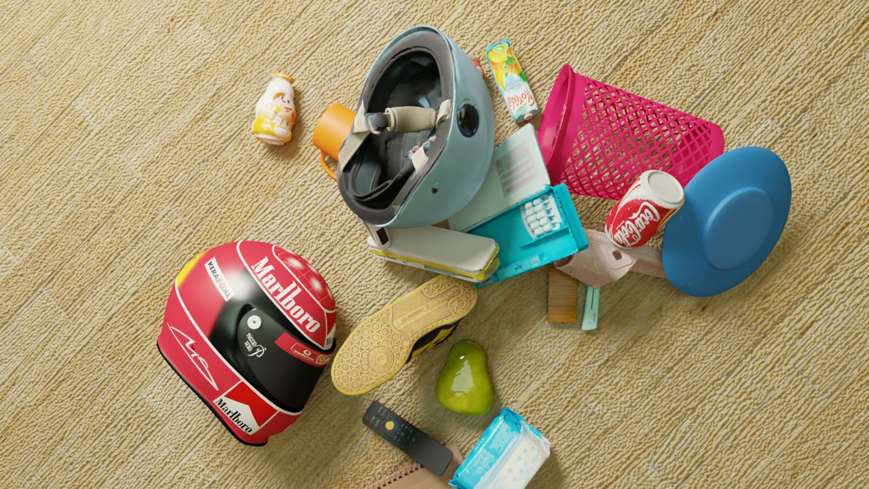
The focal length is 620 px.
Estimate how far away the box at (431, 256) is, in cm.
90.7
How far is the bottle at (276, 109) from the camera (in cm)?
98.8
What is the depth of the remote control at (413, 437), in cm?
94.3
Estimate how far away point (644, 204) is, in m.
0.789
